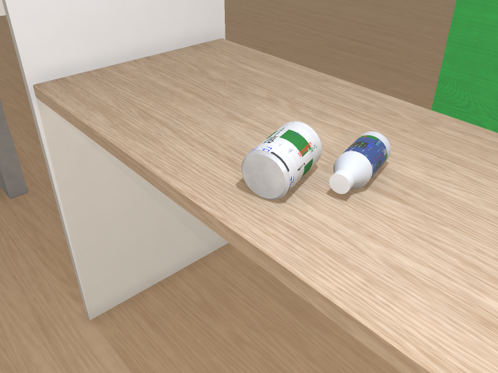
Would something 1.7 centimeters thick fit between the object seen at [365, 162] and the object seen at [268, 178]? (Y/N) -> Y
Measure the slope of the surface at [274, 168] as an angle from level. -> Around 90 degrees
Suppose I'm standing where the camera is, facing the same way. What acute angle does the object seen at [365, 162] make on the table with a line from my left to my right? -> Around 56 degrees
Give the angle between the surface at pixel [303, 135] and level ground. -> Around 31 degrees
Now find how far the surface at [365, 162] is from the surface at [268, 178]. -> Around 13.5 centimeters
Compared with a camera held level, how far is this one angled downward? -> Around 33 degrees
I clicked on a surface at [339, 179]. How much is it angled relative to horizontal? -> Around 90 degrees
